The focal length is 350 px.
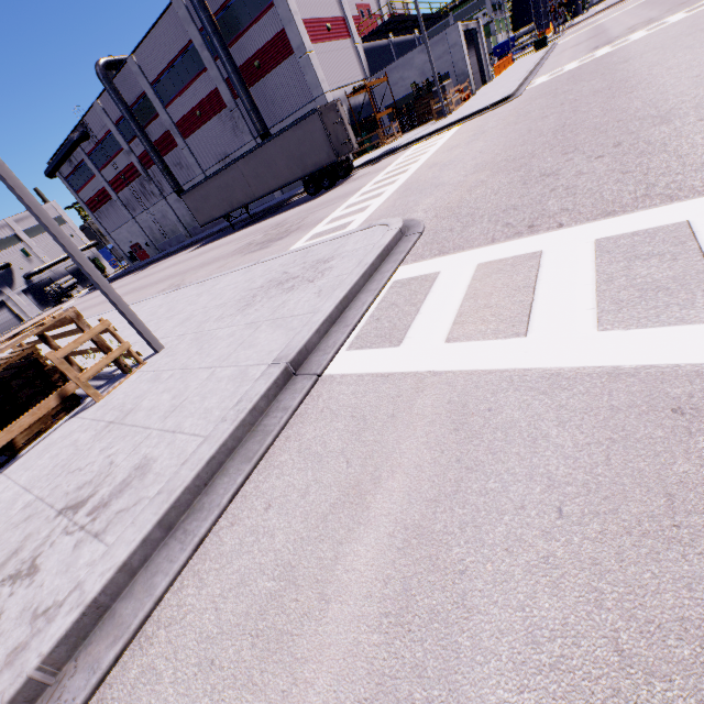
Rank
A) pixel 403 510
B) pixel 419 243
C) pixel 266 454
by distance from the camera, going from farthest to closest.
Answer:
pixel 419 243, pixel 266 454, pixel 403 510

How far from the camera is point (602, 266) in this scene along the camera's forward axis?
3787 millimetres

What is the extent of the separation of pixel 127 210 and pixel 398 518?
5405cm

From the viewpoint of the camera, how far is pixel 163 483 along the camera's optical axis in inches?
142

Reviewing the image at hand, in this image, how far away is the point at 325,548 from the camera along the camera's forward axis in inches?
100

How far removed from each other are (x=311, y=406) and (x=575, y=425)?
2572 mm

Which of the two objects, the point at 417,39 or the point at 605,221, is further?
the point at 417,39

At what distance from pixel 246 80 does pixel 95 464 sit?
32.8 meters

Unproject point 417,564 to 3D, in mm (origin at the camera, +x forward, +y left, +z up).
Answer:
(2189, -407, -1324)

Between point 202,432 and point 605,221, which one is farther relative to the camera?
point 605,221

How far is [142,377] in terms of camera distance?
6.75m

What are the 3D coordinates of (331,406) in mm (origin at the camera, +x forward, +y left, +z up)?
(3881, 224, -600)

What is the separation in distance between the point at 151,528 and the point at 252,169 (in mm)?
25159

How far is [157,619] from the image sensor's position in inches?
105

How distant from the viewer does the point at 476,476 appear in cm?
249

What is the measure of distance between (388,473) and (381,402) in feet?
2.89

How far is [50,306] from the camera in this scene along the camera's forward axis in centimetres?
6450

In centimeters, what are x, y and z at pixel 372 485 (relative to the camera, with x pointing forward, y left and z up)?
(281, -16, -107)

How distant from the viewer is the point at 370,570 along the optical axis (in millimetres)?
2287

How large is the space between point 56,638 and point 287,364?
10.1 feet

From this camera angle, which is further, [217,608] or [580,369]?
[580,369]

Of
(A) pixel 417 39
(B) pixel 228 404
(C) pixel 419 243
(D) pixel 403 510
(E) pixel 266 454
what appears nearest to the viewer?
(D) pixel 403 510

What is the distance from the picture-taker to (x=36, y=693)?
2.48 m
